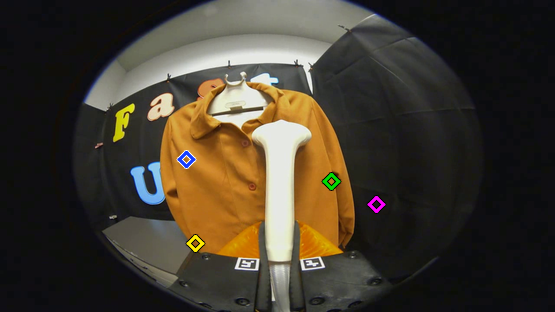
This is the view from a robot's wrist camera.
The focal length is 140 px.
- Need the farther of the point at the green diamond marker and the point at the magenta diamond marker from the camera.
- The point at the magenta diamond marker
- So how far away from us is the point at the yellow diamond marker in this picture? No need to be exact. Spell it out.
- Twenty-four centimetres
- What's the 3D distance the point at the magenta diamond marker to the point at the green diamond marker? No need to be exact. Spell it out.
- Forty-five centimetres
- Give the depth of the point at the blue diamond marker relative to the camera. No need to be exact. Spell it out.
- Twenty-six centimetres
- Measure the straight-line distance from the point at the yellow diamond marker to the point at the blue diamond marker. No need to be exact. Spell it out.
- Twenty-four centimetres
